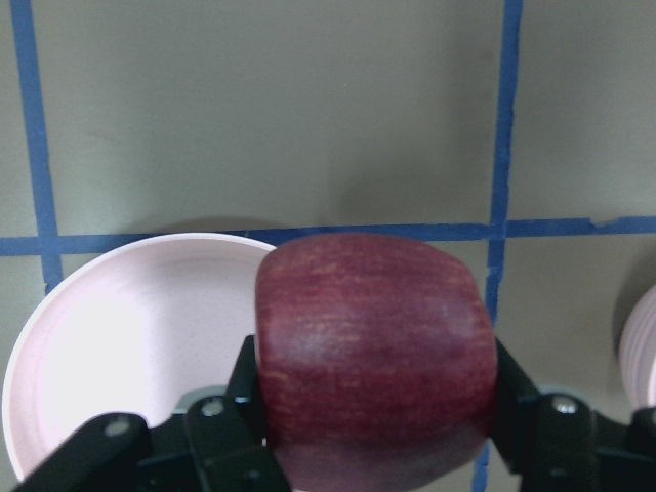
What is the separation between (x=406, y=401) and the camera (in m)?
0.117

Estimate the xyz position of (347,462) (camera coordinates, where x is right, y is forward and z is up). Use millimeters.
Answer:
(3, 118, -54)

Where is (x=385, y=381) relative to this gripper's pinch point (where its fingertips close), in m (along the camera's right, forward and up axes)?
(0.001, -0.042, 0.005)

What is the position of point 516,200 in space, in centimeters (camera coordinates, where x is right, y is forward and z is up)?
(9.9, 26.5, 2.4)

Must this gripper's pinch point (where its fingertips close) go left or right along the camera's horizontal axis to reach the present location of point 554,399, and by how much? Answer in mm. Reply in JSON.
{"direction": "right", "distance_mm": 39}

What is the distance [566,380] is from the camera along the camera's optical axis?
0.291 metres

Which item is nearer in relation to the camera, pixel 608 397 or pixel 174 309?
pixel 174 309

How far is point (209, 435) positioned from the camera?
98 mm

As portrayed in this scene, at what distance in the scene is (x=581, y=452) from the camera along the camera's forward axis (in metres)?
0.088

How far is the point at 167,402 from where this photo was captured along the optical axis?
0.267 metres

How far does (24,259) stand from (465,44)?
0.256 metres

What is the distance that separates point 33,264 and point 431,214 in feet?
0.699

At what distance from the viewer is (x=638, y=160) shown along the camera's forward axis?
0.875 ft

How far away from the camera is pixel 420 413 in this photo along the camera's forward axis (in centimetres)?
11.8

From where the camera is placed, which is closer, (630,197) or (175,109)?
(175,109)

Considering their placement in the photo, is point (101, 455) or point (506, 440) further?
point (506, 440)

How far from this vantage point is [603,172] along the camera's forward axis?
0.266 m

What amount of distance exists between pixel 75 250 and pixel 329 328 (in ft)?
0.621

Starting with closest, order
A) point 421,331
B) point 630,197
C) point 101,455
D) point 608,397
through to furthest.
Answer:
1. point 101,455
2. point 421,331
3. point 630,197
4. point 608,397

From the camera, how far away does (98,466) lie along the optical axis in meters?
0.089

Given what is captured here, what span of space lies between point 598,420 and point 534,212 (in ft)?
0.591

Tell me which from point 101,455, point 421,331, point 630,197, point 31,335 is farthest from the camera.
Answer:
point 630,197

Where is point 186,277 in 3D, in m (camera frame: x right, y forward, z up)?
(-0.078, 0.250, -0.017)

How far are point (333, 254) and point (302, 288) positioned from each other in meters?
0.016

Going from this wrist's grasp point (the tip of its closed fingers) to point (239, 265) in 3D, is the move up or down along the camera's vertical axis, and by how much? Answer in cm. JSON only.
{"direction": "up", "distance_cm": 2.8}

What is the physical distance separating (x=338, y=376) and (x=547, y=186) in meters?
0.200

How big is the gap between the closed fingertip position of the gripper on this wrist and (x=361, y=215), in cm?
11.4
